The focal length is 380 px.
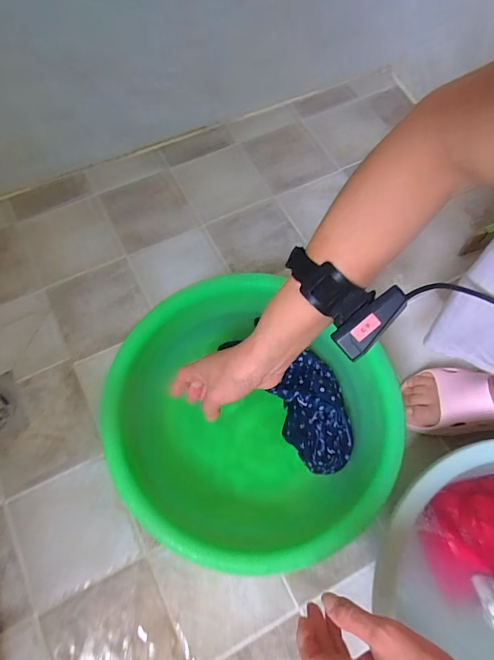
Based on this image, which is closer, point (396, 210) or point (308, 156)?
point (396, 210)

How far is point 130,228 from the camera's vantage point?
68.9 cm

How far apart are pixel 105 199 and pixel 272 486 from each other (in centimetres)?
57.9

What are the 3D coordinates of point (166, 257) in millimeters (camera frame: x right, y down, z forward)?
(-144, -126, 674)

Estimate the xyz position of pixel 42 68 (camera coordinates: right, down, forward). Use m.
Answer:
(-0.306, -0.387, 0.581)

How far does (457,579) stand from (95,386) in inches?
22.11

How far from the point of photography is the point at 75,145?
68.1 cm

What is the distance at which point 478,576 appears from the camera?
1.510ft

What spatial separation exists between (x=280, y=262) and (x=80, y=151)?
0.411 meters

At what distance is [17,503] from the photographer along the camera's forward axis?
0.498 m

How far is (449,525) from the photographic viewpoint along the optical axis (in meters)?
0.470

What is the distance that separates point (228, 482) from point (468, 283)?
36.7cm

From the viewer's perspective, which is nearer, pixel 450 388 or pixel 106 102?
pixel 450 388

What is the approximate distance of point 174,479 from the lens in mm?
474

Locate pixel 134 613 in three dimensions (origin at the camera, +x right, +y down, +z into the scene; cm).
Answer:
(-14.6, 36.7, 46.2)

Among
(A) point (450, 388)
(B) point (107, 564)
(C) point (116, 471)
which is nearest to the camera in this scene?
(C) point (116, 471)

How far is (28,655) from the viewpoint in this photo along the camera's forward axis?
43.4cm

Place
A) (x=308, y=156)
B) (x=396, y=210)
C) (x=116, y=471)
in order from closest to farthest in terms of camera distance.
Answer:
(x=396, y=210) < (x=116, y=471) < (x=308, y=156)

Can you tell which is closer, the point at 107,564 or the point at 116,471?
the point at 116,471

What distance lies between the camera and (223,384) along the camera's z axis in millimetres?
356

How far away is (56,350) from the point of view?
597 millimetres

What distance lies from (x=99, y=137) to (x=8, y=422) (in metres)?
0.515

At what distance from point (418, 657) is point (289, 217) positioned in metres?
0.640
